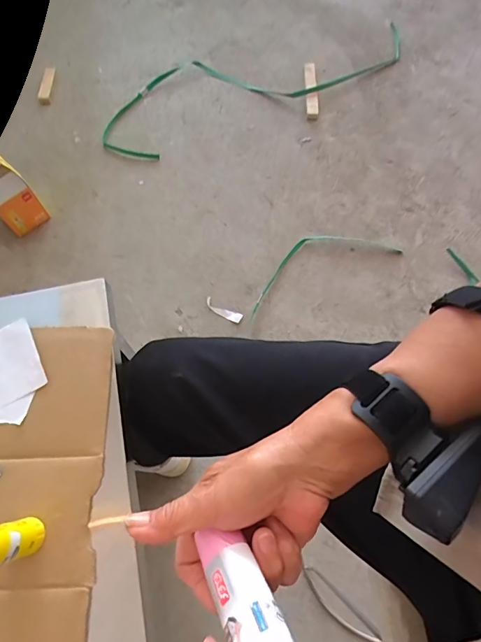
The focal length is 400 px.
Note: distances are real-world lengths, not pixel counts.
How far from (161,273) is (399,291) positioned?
0.564 meters

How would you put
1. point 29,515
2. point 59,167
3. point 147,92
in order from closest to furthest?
point 29,515 < point 59,167 < point 147,92

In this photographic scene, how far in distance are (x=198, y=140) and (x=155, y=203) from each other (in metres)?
0.253

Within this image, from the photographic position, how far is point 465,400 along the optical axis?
23.6cm

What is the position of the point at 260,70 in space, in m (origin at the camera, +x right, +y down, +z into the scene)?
(0.064, -0.798, 1.263)

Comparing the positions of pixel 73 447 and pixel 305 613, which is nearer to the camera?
pixel 73 447

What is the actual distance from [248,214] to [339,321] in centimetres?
36.5

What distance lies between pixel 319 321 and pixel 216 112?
74.4 centimetres

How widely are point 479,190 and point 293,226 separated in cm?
47.6

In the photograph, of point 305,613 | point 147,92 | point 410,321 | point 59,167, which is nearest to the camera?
point 305,613

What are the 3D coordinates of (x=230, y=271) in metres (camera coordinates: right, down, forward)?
(-0.024, -0.119, 0.952)

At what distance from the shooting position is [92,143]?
3.713 feet

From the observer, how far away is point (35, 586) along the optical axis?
328mm

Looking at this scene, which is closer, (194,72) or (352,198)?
(352,198)

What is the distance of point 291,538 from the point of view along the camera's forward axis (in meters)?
0.242

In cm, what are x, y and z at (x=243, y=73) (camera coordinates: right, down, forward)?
(1.0, -80.6, 128.7)

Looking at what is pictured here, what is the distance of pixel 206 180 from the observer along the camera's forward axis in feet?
3.443

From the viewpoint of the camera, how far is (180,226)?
1013 mm

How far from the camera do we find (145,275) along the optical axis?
96.6 centimetres

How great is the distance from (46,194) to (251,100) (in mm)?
653

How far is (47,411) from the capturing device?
1.266ft

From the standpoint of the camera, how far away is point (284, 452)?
234 mm

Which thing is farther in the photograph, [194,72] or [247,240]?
[194,72]
